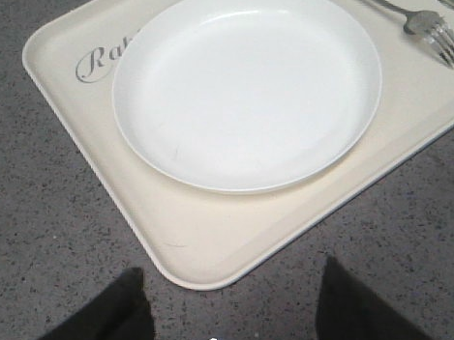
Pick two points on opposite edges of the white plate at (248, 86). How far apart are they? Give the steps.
Actual size ≈ 18.1 cm
Edge pixels: (113, 88), (380, 88)
Size in pixels = 380 - 113 = 267 px
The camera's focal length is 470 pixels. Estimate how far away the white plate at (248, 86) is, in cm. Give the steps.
Depth = focal length × actual size / size in pixels = 470 × 18.1 / 267 = 31.9 cm
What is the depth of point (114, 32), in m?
0.386
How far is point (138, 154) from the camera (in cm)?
30.1
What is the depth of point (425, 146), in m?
0.303
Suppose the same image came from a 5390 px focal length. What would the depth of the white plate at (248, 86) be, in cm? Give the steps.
Depth = focal length × actual size / size in pixels = 5390 × 18.1 / 267 = 365.4 cm
